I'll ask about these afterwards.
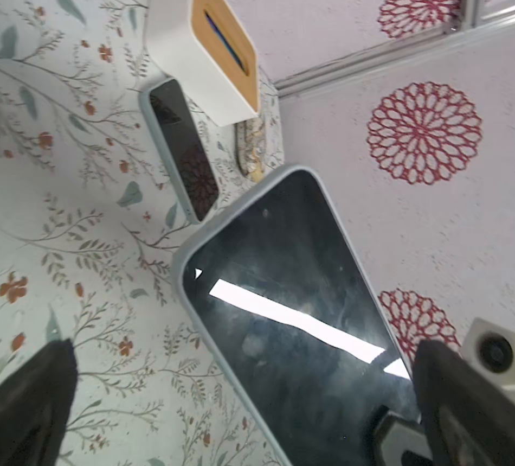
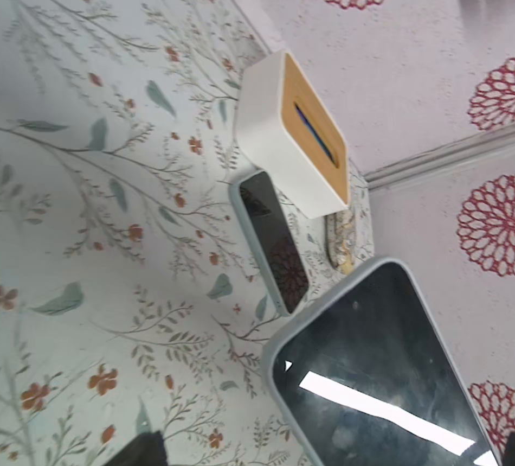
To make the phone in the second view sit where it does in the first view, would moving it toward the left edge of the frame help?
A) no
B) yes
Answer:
B
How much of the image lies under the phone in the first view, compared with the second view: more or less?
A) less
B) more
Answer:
B
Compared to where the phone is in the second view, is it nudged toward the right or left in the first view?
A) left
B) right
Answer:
A
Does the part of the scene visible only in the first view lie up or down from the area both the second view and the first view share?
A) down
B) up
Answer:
A
